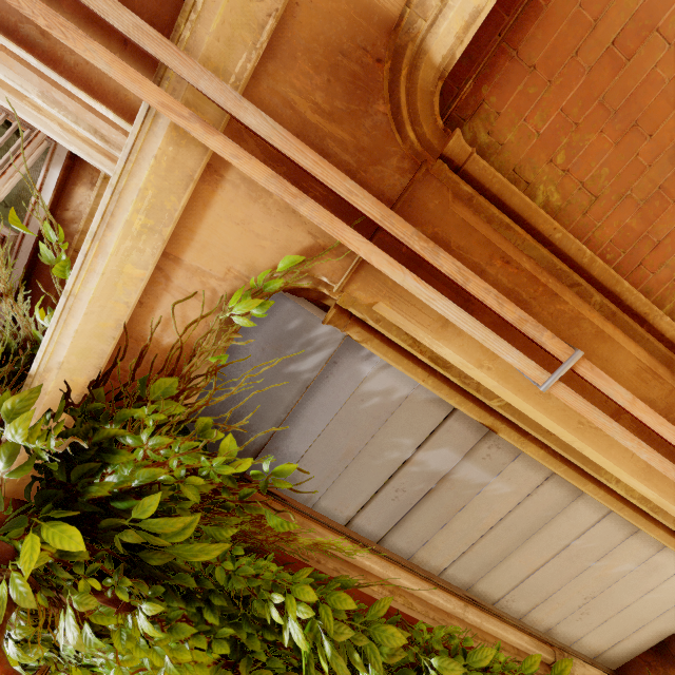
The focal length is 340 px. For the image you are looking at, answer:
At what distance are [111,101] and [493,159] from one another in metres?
1.76

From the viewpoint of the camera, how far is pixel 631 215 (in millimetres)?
1834

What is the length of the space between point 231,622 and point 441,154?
2745 millimetres

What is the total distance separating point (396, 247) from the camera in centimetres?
147

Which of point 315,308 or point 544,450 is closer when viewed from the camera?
point 315,308

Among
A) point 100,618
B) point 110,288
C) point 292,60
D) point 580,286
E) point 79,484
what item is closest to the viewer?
point 292,60

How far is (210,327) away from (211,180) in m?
0.63

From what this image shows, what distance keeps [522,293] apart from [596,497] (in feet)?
4.99

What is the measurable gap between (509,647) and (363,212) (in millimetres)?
3400

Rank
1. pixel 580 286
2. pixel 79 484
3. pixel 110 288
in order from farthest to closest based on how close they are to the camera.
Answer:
pixel 79 484 → pixel 580 286 → pixel 110 288

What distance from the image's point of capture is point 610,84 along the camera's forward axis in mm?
1637

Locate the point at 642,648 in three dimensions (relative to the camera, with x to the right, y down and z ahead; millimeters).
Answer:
(2468, 2511, 2729)

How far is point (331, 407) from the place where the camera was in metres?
2.02

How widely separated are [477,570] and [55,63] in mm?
3646

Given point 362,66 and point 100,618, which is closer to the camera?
point 362,66

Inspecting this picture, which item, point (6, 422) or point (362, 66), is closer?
point (362, 66)

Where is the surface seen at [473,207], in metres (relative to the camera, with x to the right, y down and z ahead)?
(0.60, -0.58, 1.50)

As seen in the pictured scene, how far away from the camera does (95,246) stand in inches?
52.5

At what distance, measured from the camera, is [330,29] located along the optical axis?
1.22 meters

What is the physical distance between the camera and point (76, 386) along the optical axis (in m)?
1.65

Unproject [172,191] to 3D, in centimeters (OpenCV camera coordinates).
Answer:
(-66, -59, 136)

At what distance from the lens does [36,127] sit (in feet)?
4.94

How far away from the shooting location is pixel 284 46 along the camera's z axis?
124 centimetres
